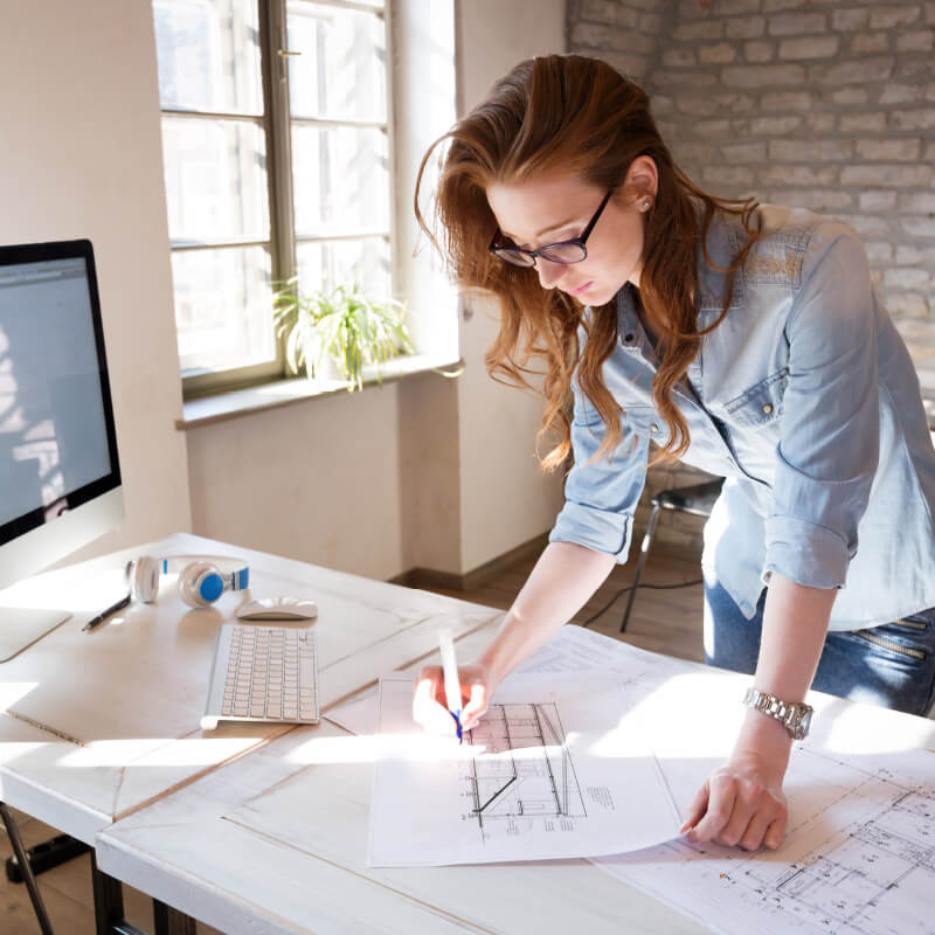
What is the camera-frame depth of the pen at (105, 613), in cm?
155.4
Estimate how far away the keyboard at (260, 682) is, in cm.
133.2
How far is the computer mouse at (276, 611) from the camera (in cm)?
154.6
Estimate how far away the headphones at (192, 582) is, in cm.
160.9
